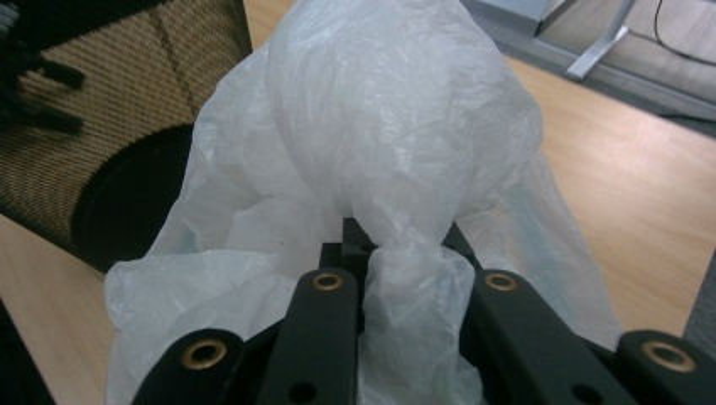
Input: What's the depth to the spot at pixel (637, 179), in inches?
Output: The spot at pixel (637, 179) sits about 14.6 in away.
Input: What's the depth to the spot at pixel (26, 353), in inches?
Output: The spot at pixel (26, 353) sits about 11.0 in away.
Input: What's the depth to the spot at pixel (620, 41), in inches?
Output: The spot at pixel (620, 41) sits about 66.1 in away.
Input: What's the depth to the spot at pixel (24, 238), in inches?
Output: The spot at pixel (24, 238) sits about 13.4 in away.
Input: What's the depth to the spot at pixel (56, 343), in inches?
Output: The spot at pixel (56, 343) sits about 11.1 in away.
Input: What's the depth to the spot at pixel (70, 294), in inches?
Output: The spot at pixel (70, 294) sits about 12.0 in away.
